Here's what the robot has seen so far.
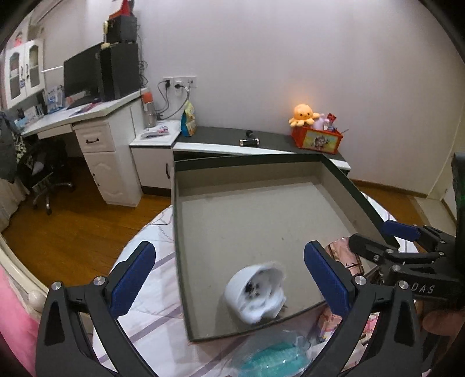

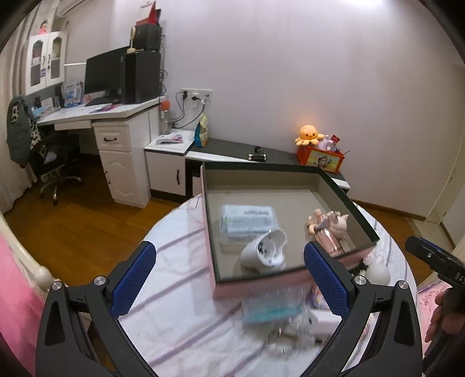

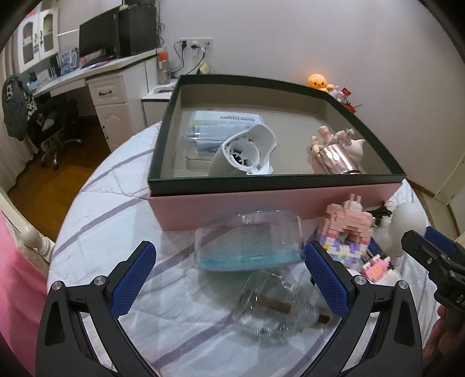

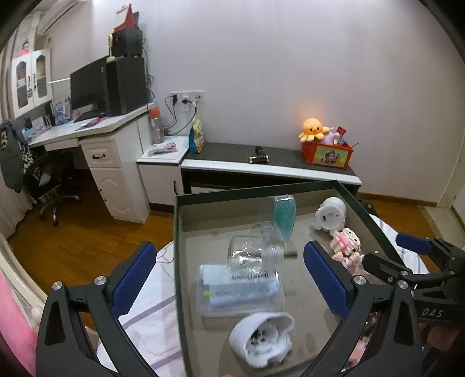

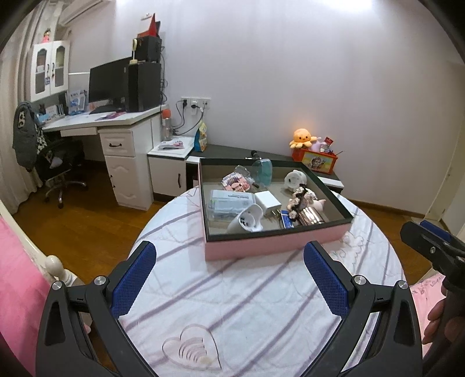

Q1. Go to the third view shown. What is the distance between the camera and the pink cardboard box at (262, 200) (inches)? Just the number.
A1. 4.8

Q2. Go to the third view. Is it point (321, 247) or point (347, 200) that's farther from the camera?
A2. point (347, 200)

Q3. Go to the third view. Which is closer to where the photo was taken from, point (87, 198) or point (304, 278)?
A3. point (304, 278)

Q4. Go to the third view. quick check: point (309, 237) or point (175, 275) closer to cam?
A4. point (175, 275)

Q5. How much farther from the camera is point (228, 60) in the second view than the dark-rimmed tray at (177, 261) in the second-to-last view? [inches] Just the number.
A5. 33.9

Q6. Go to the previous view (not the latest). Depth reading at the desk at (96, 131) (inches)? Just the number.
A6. 29.0

